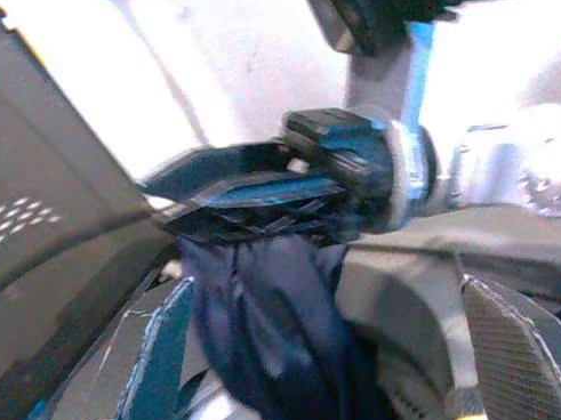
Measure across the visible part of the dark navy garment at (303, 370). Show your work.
Real span ≈ 13.6 cm
Edge pixels: (232, 396), (367, 348)
Span in the image = √((367 − 232)² + (396 − 348)²) = 143 px
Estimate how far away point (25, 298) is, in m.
0.359
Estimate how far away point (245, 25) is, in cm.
67.3
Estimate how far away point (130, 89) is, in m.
0.637
